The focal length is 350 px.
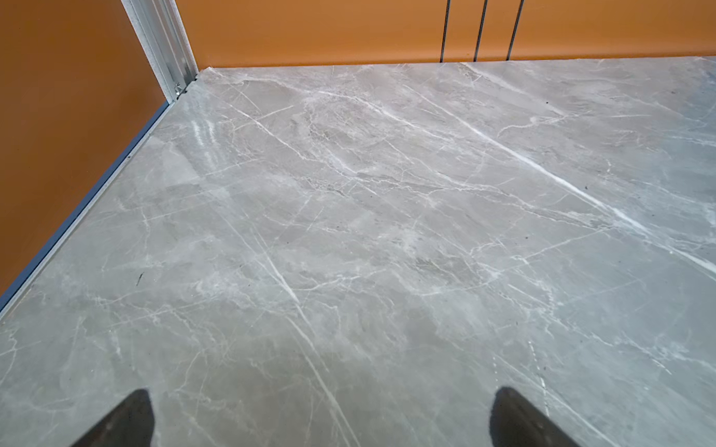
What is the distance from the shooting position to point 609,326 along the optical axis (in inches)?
7.58

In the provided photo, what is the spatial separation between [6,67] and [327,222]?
28.6 cm

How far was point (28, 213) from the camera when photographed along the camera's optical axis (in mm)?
278

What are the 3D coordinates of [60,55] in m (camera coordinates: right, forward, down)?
(-0.277, 0.296, -0.146)

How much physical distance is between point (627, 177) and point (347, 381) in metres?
0.235

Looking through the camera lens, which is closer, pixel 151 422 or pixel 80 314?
pixel 151 422

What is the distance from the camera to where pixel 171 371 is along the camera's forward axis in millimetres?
183

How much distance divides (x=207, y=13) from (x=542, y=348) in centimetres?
46.5

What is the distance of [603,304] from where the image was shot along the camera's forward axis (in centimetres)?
20.1

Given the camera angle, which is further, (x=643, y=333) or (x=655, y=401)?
(x=643, y=333)

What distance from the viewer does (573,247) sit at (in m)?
0.225

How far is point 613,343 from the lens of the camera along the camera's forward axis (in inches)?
7.36

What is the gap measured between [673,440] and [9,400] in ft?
1.051

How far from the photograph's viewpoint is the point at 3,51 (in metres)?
0.249

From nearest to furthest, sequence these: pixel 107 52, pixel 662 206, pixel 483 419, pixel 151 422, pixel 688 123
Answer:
pixel 151 422 → pixel 483 419 → pixel 662 206 → pixel 688 123 → pixel 107 52

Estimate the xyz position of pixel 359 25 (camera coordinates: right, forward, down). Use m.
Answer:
(-0.001, 0.405, -0.219)

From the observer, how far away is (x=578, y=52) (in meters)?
0.407

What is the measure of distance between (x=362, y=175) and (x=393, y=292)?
3.99 inches

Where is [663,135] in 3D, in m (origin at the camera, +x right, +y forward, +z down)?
(0.235, 0.289, -0.064)

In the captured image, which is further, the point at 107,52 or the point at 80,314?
the point at 107,52

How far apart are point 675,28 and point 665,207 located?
26.2cm

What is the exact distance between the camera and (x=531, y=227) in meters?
0.236

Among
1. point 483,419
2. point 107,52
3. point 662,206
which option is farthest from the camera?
point 107,52
